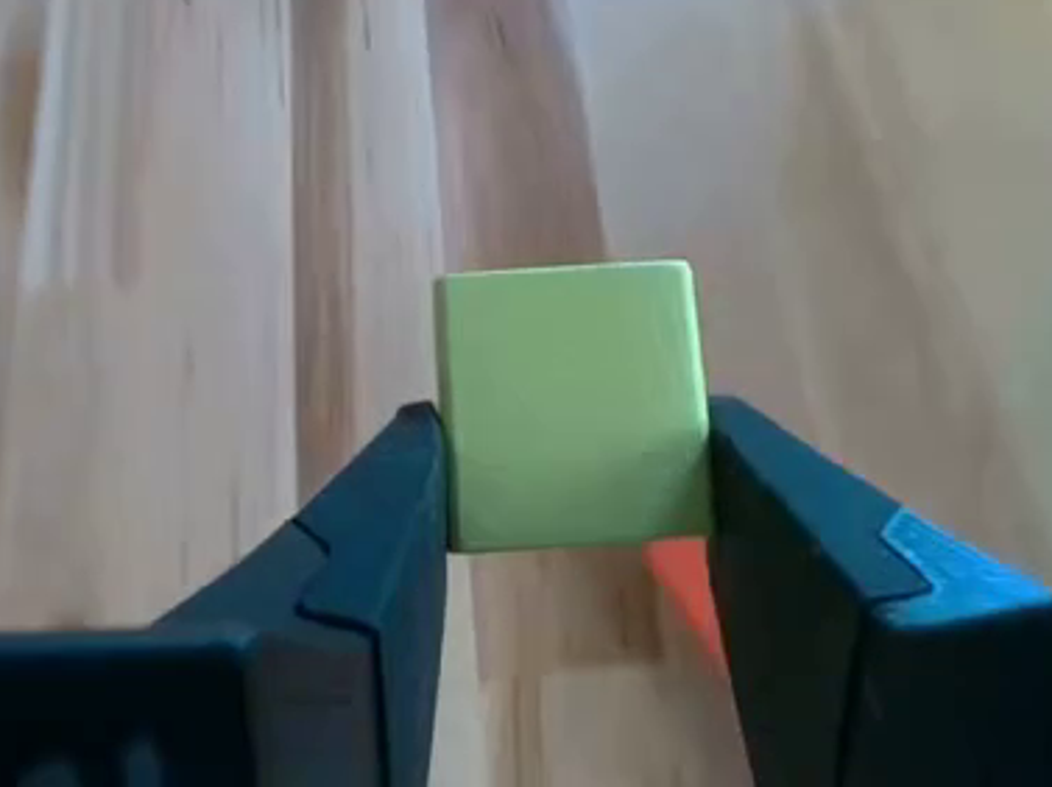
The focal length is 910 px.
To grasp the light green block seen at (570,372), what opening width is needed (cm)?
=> roughly 2.8 cm
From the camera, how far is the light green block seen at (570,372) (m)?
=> Roughly 0.099 m.
